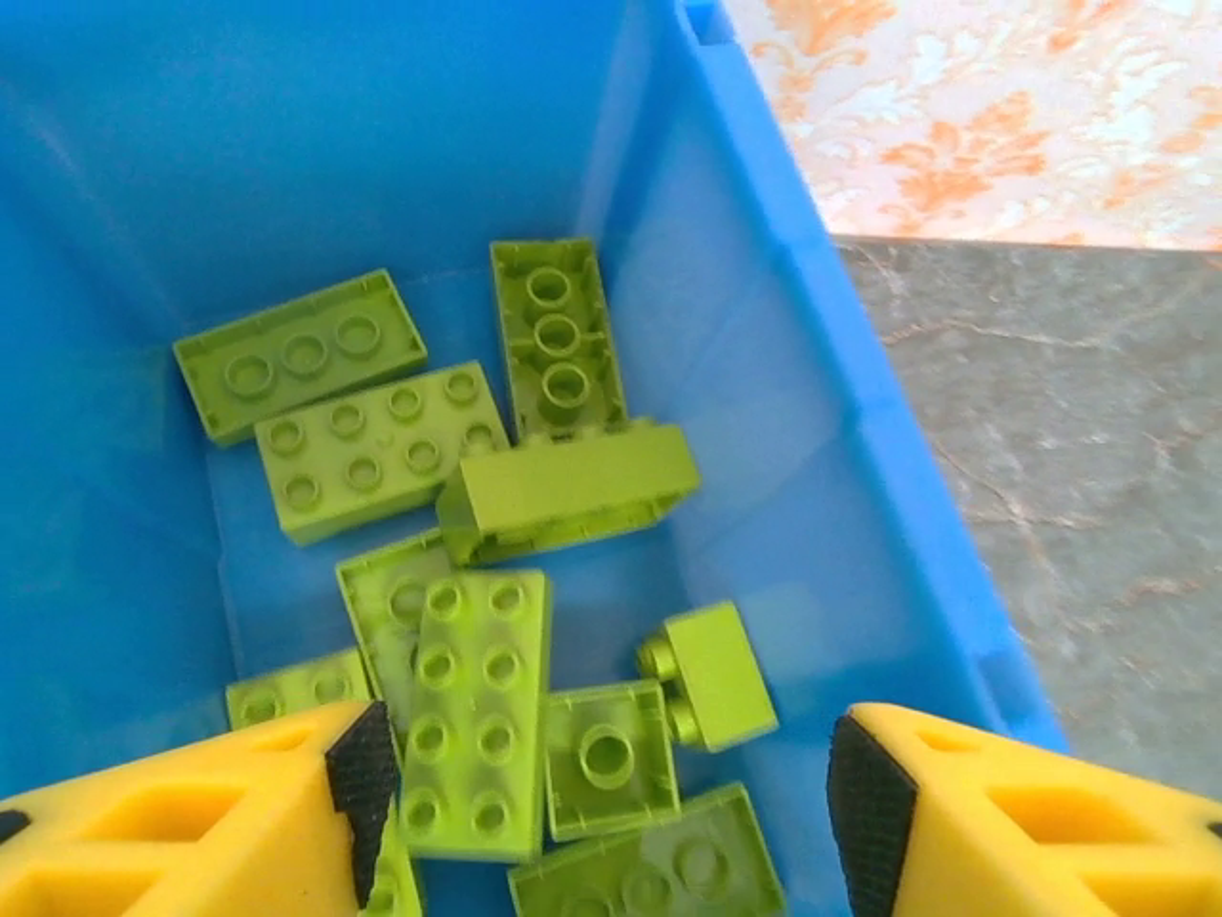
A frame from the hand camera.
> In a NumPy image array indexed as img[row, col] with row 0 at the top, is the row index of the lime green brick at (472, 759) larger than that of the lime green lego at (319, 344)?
yes
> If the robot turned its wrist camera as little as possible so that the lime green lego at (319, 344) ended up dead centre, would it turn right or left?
left
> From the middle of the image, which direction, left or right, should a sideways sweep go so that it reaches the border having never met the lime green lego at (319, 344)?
right
